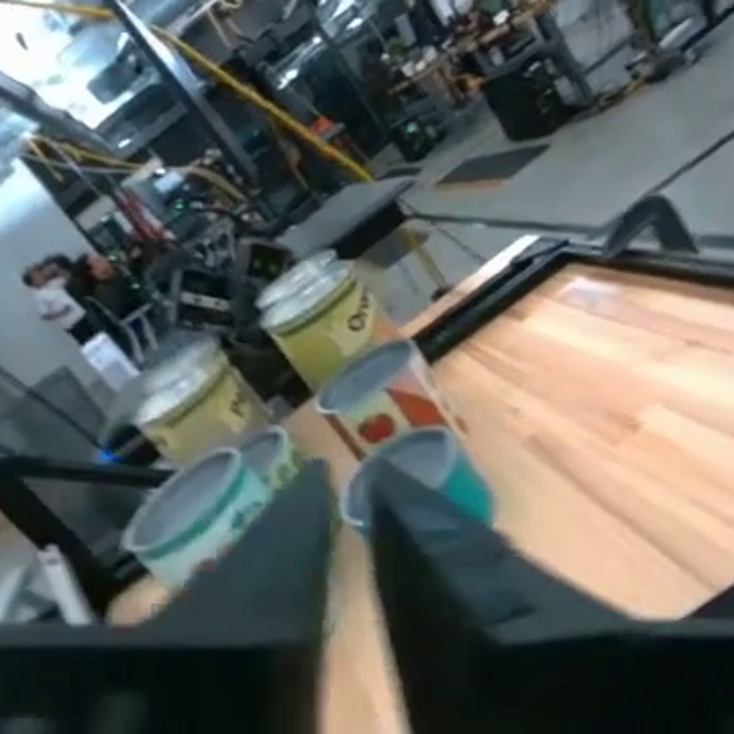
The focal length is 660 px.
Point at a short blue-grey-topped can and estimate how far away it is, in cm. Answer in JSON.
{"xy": [204, 506], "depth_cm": 27.8}
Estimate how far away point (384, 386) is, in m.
0.331
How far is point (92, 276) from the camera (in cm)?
491.9
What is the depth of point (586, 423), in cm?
54.6
